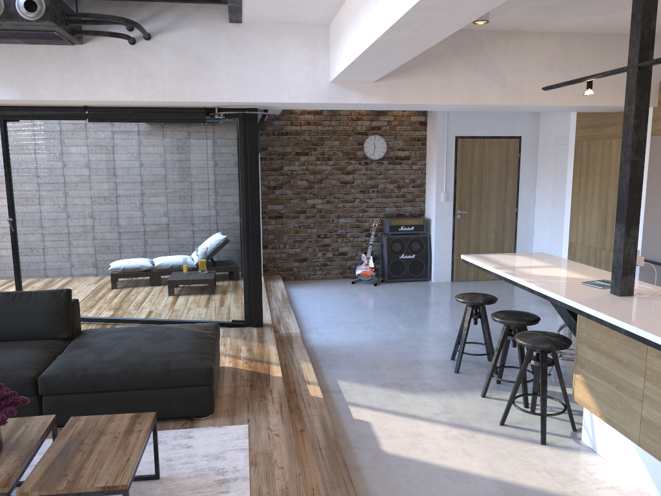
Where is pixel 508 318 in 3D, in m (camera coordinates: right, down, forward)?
(1.31, 0.45, 4.20)

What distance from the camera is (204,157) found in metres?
5.35

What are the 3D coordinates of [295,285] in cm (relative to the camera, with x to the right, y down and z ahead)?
(-51, 42, 831)

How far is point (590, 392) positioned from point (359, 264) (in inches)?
205

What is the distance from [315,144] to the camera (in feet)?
27.5

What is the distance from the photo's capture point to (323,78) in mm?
4736

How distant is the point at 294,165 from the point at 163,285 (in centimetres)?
338

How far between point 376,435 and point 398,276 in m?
4.89

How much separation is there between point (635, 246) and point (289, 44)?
9.80ft

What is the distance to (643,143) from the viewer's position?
11.5ft

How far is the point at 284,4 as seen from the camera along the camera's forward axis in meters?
4.04

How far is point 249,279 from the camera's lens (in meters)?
5.44

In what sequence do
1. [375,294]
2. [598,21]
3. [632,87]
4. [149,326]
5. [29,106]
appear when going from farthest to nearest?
1. [375,294]
2. [29,106]
3. [598,21]
4. [149,326]
5. [632,87]

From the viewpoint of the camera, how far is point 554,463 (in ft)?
11.1

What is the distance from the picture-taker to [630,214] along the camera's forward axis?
11.7 feet

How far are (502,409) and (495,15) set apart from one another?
116 inches

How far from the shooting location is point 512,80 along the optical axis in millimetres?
4982

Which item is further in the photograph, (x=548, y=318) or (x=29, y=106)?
(x=548, y=318)

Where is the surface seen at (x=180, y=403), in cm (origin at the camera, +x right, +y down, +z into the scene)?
(-91, 89, 348)

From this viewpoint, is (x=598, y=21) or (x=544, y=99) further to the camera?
(x=544, y=99)

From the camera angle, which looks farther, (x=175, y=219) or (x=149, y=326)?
(x=175, y=219)

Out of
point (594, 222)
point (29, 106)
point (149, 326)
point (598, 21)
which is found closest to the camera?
point (149, 326)

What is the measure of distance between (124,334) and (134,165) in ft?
6.72
